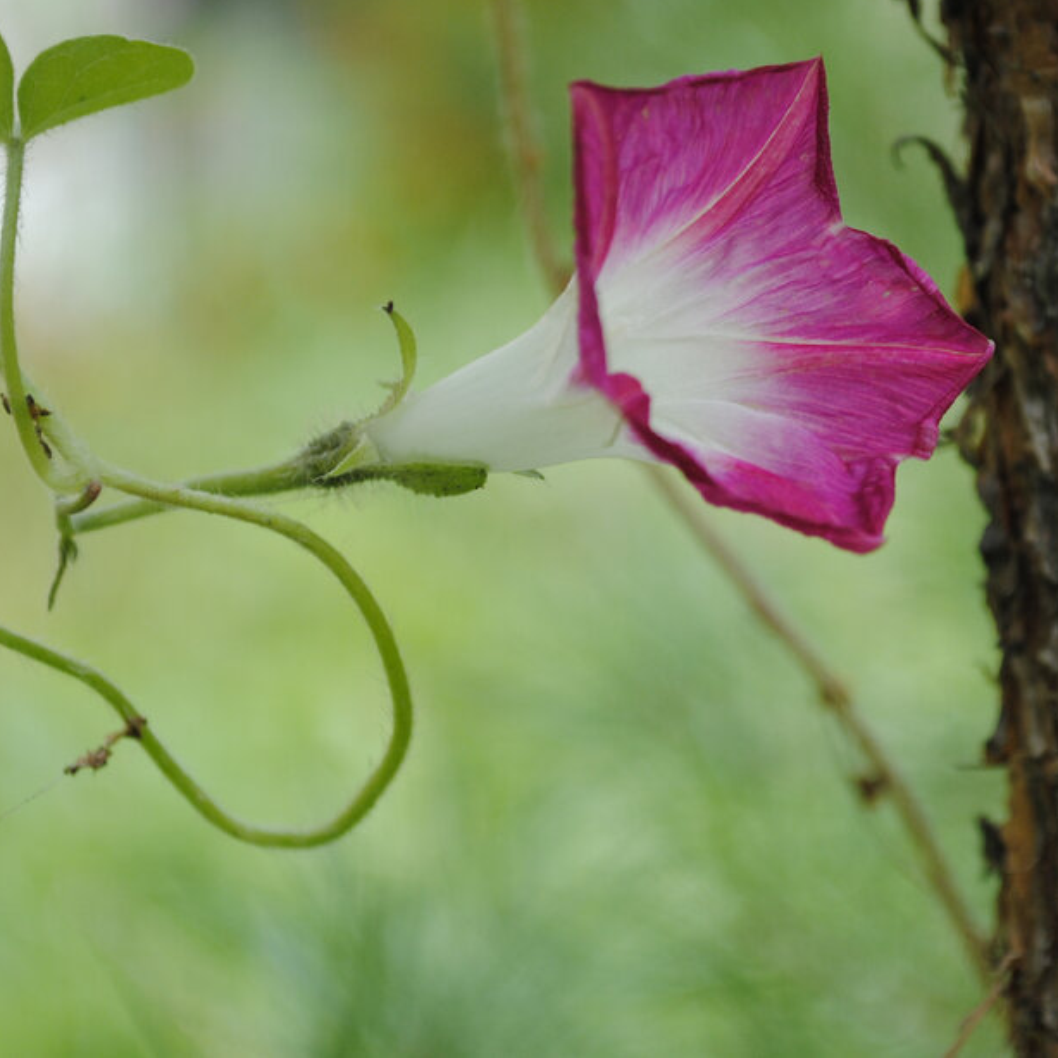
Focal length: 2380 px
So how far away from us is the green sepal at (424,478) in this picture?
232 mm from the camera.
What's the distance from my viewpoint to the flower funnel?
It's about 235 mm away.
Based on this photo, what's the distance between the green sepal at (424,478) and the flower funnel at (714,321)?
~32 mm
